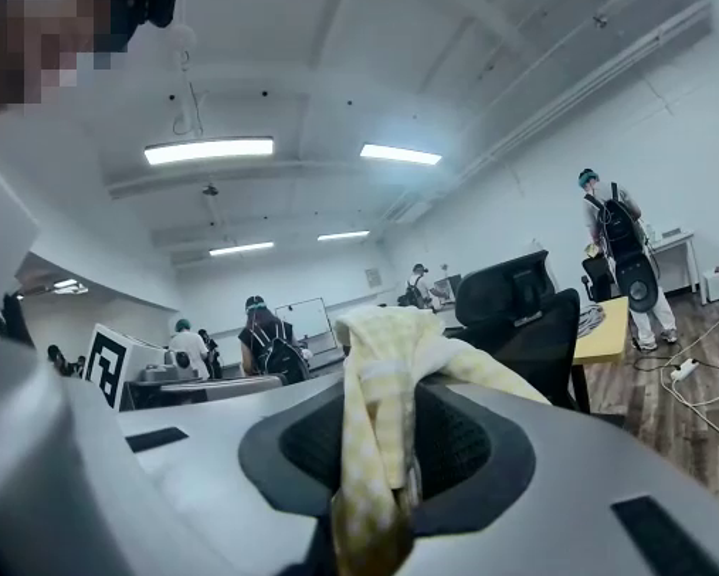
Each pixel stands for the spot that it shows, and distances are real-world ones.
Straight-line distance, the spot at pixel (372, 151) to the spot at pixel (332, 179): 1.7 m.
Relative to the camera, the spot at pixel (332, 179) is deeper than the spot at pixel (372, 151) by 1.5 m.
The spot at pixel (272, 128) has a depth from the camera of 2.4 m.
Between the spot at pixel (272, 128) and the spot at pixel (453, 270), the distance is 4.3 m.
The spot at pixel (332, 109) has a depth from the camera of 2.4 m.
